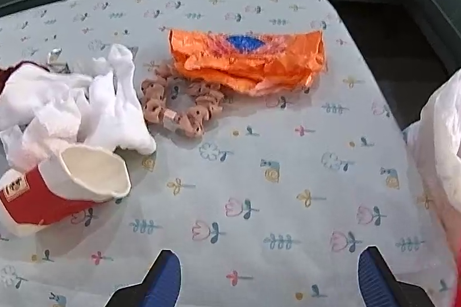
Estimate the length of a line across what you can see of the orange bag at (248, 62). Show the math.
Actual span ≈ 13.2 cm
Edge pixels: (175, 62), (325, 63)
Span in pixels = √((325 − 175)² + (63 − 62)²) = 150 px
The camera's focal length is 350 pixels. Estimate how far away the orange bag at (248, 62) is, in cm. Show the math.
Distance from the camera = focal length × actual span ÷ span in pixels = 350 × 13.2 ÷ 150 = 30.8 cm
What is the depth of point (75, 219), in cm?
23.3
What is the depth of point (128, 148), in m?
0.24
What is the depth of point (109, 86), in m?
0.26
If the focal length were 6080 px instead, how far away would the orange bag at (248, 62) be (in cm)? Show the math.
Distance from the camera = focal length × actual span ÷ span in pixels = 6080 × 13.2 ÷ 150 = 535.0 cm
